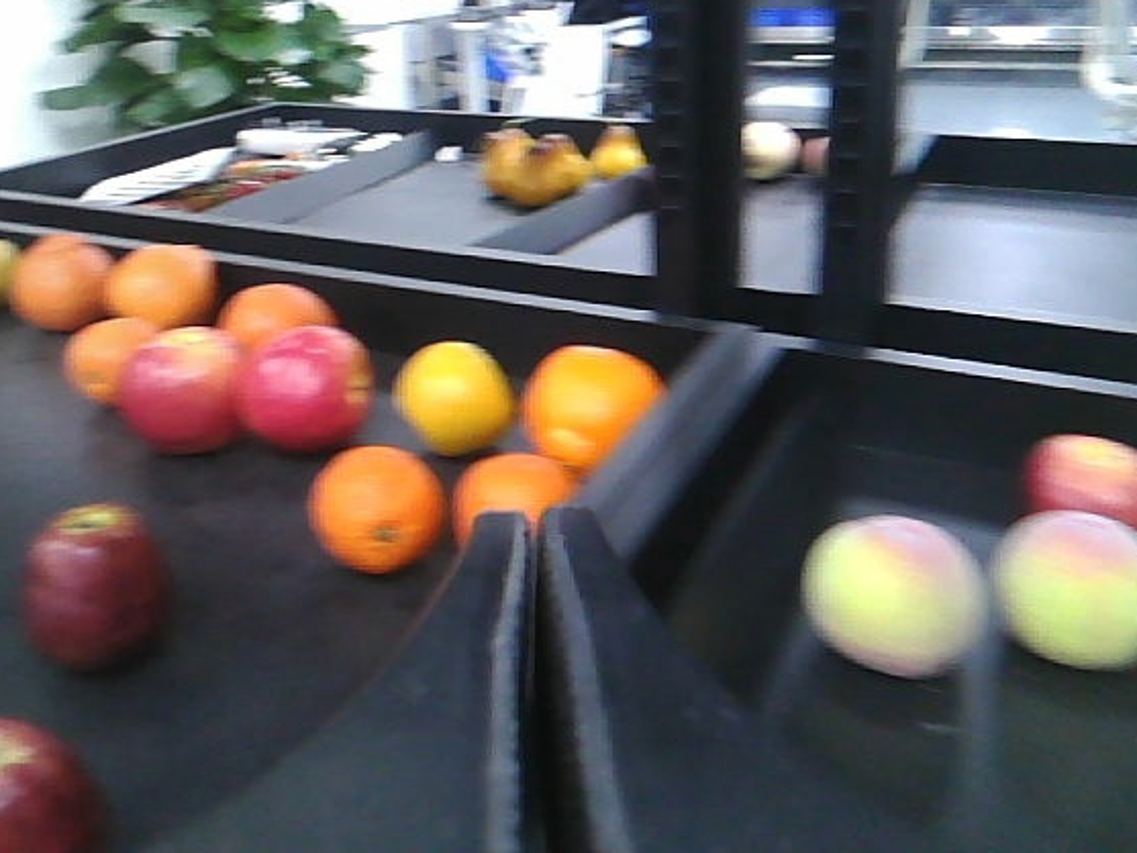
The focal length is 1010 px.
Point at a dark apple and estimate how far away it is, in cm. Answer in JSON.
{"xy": [96, 592], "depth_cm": 50.1}
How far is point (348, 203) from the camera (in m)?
1.46
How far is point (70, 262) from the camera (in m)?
0.99
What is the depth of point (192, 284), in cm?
94.8
